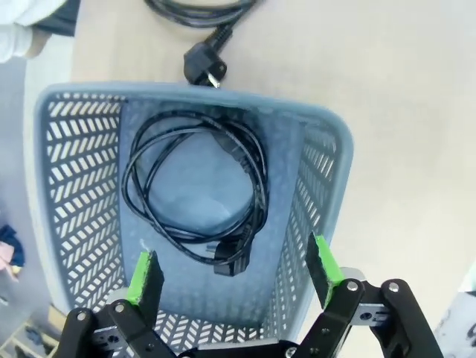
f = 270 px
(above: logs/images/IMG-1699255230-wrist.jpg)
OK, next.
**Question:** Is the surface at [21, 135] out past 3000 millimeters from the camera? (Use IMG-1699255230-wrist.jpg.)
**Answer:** nope

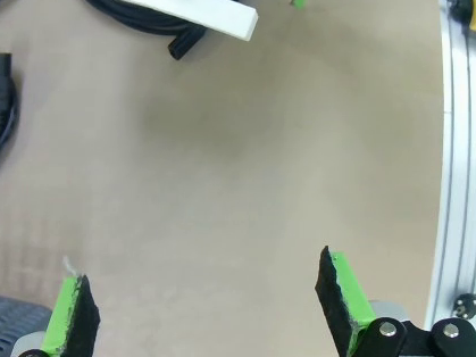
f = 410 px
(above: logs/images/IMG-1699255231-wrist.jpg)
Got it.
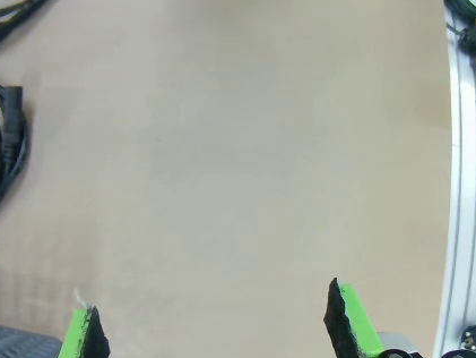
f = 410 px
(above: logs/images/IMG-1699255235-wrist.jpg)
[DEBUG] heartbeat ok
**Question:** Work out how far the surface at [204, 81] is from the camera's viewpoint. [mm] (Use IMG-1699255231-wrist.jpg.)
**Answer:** 318 millimeters

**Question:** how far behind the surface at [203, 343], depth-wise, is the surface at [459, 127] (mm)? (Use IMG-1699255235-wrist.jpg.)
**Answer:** 191 millimeters

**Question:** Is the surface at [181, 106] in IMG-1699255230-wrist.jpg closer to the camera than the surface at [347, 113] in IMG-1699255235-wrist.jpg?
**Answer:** yep

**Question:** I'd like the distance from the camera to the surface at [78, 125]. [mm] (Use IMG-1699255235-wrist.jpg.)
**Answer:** 315 millimeters

